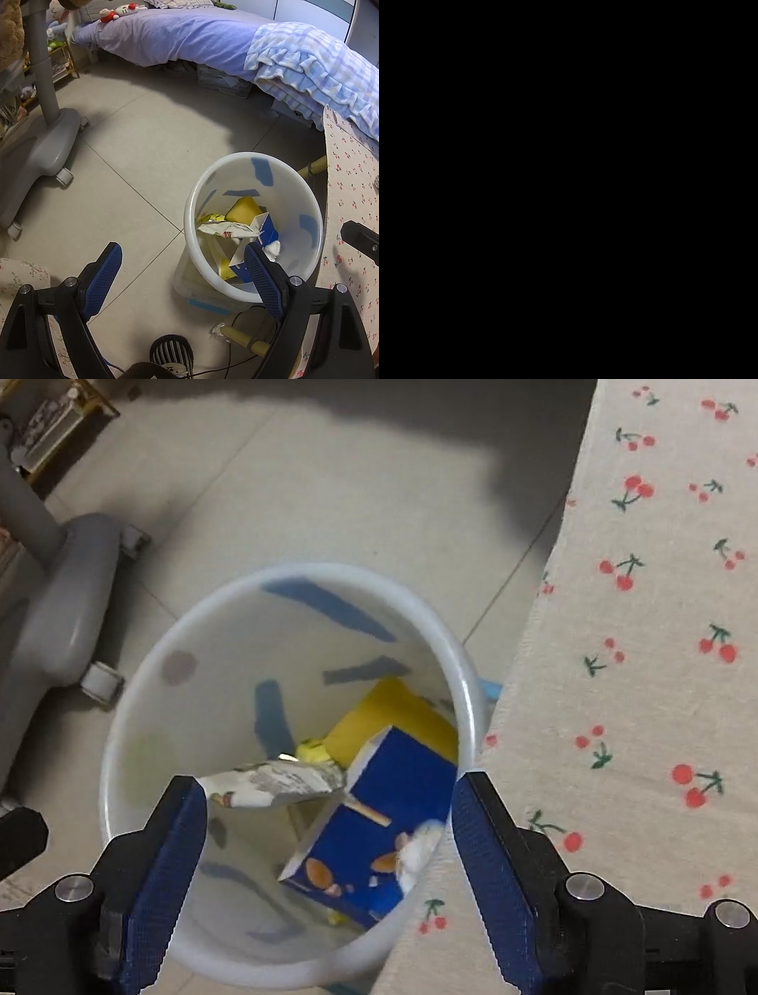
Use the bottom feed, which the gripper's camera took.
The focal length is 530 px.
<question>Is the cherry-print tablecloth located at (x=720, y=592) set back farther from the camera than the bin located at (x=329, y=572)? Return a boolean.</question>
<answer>false</answer>
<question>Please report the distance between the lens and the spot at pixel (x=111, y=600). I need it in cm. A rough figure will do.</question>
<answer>86 cm</answer>
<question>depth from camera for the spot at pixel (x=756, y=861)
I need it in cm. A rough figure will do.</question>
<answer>12 cm</answer>
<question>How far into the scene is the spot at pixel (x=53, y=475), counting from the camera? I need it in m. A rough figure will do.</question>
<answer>1.29 m</answer>
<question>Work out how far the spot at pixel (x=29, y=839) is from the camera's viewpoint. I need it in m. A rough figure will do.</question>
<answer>0.15 m</answer>
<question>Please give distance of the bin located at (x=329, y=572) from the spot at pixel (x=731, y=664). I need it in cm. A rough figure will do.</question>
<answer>17 cm</answer>
